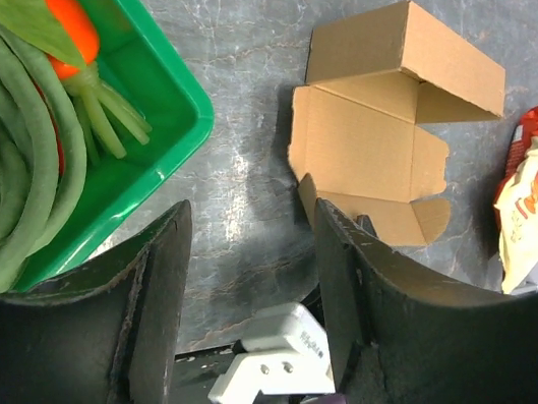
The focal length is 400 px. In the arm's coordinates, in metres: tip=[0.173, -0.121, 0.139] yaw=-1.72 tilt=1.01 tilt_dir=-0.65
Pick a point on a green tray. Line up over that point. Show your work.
Green tray: at (139, 62)
Spot straight below the gripper: (125, 187)
Offset right in the picture ≈ -0.007 m, after correcting for the viewing angle (in raw pixels, the point is right of the landing spot)
Offset up in the picture ≈ 0.071 m
Picture right, in the arm's axes = (cos(yaw), sin(yaw)) = (cos(-1.72), sin(-1.72)) = (-0.149, -0.989)
Picture up, in the arm's axes = (-sin(yaw), cos(yaw)) = (0.989, -0.149)
Move = offset right × picture right + offset up × picture up = -0.007 × (-0.149, -0.989) + 0.071 × (0.989, -0.149) = (0.071, -0.004) m
New position = tip + move = (0.173, -0.121) + (0.071, -0.004) = (0.244, -0.125) m
Length of the move = √(0.071² + (-0.004)²) = 0.071 m
Lined up to begin with (within 0.02 m)? 0.071 ≥ 0.02, so no
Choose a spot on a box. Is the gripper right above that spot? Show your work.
Box: at (390, 70)
Spot straight below the gripper: (125, 187)
Offset right in the picture ≈ 0.154 m
Offset up in the picture ≈ 0.077 m
Picture right, in the arm's axes = (cos(yaw), sin(yaw)) = (cos(-1.72), sin(-1.72)) = (-0.149, -0.989)
Picture up, in the arm's axes = (-sin(yaw), cos(yaw)) = (0.989, -0.149)
Move = offset right × picture right + offset up × picture up = 0.154 × (-0.149, -0.989) + 0.077 × (0.989, -0.149) = (0.053, -0.164) m
New position = tip + move = (0.173, -0.121) + (0.053, -0.164) = (0.226, -0.285) m
Length of the move = √(0.053² + (-0.164)²) = 0.172 m
Lined up (within 0.02 m)? 0.172 ≥ 0.02, so no
